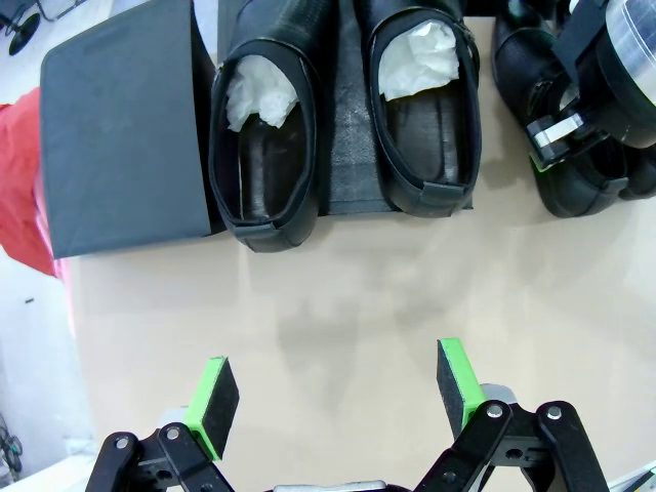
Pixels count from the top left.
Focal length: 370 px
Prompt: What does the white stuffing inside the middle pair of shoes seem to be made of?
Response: It looks like crumpled paper or tissue.

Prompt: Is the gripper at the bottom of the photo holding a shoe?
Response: No, it's empty.

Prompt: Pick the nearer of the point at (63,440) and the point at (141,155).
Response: The point at (141,155)

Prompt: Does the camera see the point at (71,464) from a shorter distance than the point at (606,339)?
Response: No

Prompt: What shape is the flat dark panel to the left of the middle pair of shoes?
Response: It is roughly rectangular.

